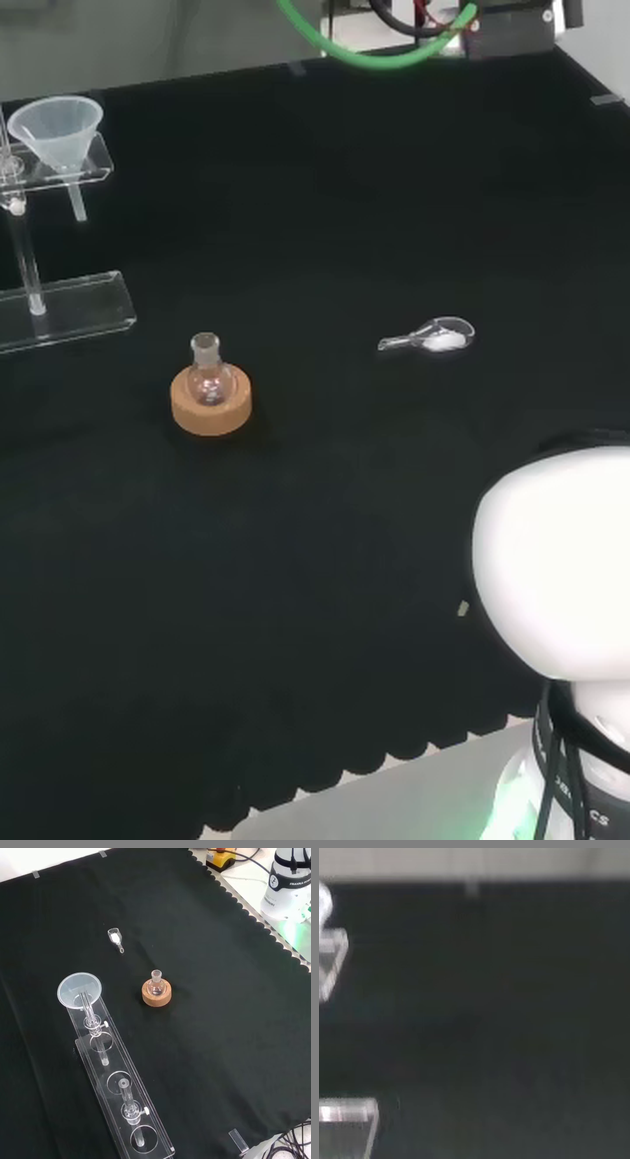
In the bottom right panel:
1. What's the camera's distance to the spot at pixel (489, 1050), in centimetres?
About 74.6 cm.
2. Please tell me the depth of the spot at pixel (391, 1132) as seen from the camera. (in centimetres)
It's 66.6 cm away.
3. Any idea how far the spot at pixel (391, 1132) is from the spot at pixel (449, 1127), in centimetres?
Around 5.0 cm, point to point.
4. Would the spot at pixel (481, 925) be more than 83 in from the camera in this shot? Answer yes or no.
No.
